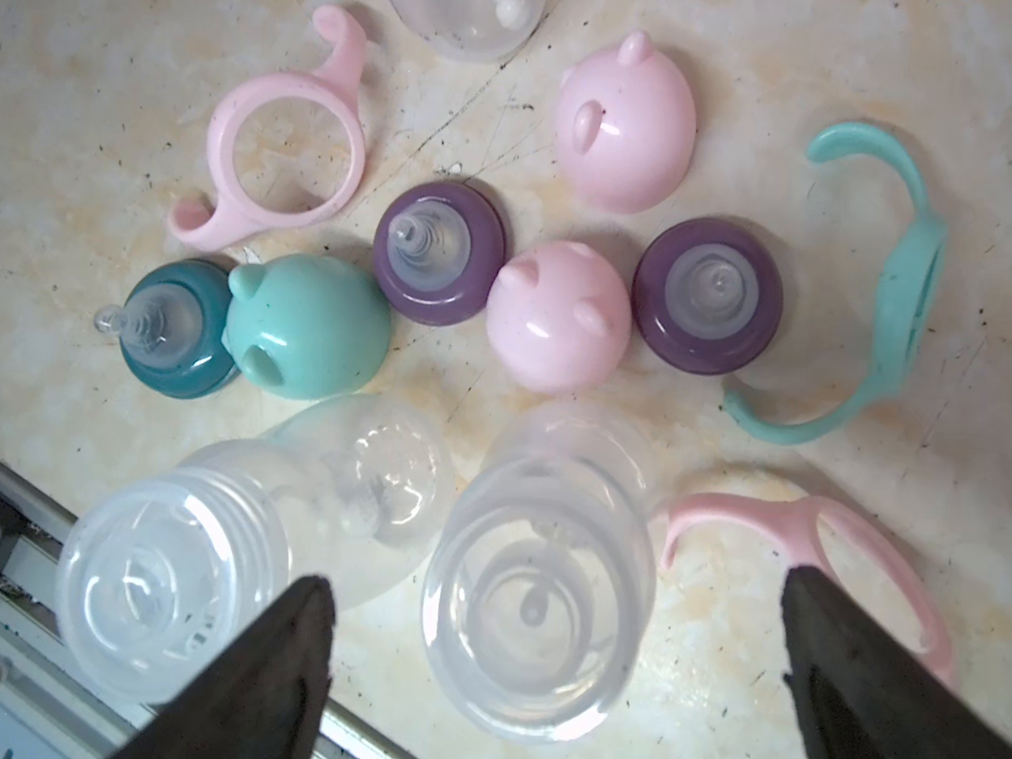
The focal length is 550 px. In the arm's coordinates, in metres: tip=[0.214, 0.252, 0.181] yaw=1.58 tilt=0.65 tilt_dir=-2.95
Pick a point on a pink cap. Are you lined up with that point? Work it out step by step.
Pink cap: pixel (560, 315)
Going straight down, the gripper lands at: (579, 553)
Offset right in the image ≈ -0.013 m
Offset up in the image ≈ 0.070 m
Image right, in the arm's axes = (cos(yaw), sin(yaw)) = (cos(1.58), sin(1.58)) = (-0.009, 1.000)
Image up, in the arm's axes = (-sin(yaw), cos(yaw)) = (-1.000, -0.009)
Move = offset right × image right + offset up × image up = -0.013 × (-0.009, 1.000) + 0.070 × (-1.000, -0.009) = (-0.070, -0.014) m
Goal = tip + move = (0.214, 0.252) + (-0.070, -0.014) = (0.144, 0.238) m
Length of the move = √((-0.070)² + (-0.014)²) = 0.071 m
Lined up (within 0.02 m)? 0.071 ≥ 0.02, so no
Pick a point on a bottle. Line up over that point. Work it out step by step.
Bottle: pixel (155, 555)
Going straight down, the gripper lands at: (579, 553)
Offset right in the image ≈ -0.103 m
Offset up in the image ≈ 0.000 m
Image right, in the arm's axes = (cos(yaw), sin(yaw)) = (cos(1.58), sin(1.58)) = (-0.009, 1.000)
Image up, in the arm's axes = (-sin(yaw), cos(yaw)) = (-1.000, -0.009)
Move = offset right × image right + offset up × image up = -0.103 × (-0.009, 1.000) + 0.000 × (-1.000, -0.009) = (0.001, -0.103) m
Goal = tip + move = (0.214, 0.252) + (0.001, -0.103) = (0.215, 0.149) m
Length of the move = √(0.001² + (-0.103)²) = 0.103 m
Lined up before moving (within 0.02 m)? 0.103 ≥ 0.02, so no
